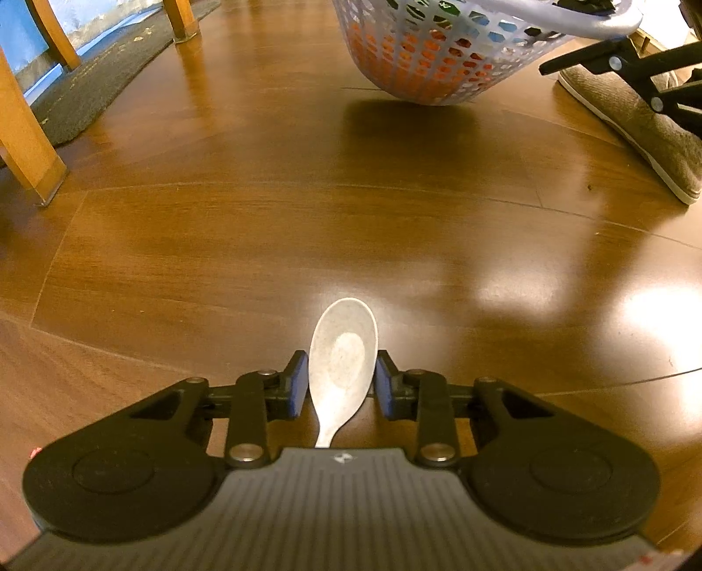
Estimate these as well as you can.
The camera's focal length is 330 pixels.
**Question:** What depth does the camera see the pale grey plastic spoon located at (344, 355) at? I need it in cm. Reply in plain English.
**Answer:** Approximately 15.1 cm.

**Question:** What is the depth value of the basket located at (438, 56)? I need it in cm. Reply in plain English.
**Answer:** 17.8 cm from the camera.

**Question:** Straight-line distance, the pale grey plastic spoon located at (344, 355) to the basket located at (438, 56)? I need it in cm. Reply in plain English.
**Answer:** It's about 20.0 cm.

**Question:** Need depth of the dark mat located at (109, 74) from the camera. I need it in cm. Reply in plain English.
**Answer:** It's 40.4 cm away.

